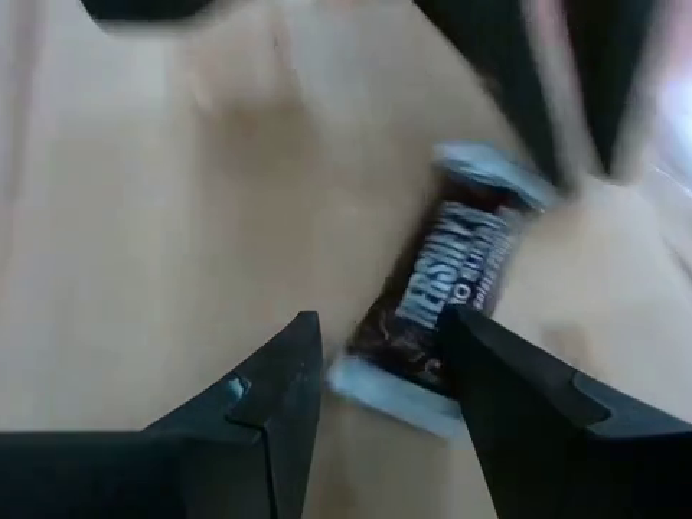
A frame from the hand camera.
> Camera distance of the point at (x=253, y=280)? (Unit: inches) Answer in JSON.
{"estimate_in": 4.7}
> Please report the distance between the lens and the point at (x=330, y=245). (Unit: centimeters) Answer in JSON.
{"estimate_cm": 12.4}
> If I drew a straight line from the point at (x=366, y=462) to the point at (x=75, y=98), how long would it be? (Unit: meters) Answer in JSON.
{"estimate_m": 0.141}
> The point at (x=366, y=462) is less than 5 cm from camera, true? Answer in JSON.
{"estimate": false}
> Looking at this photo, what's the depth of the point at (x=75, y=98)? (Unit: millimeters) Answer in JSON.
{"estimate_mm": 150}
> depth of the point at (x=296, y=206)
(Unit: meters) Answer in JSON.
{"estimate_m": 0.130}
